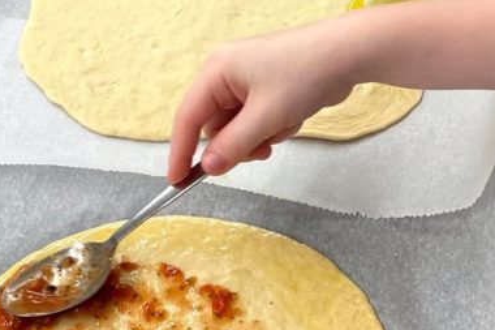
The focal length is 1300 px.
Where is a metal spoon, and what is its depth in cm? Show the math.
Position in the image: (78, 265)
Edge pixels: (9, 313), (205, 174)
Span in the image = √((205 − 9)² + (313 − 174)²) = 240 px
Physical span ≈ 11.1 cm
Depth = focal length × physical span ÷ span in the image = 1300 × 11.1 ÷ 240 = 60.1 cm
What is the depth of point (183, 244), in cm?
62.8
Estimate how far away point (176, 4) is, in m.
0.699
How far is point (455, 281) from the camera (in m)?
0.608
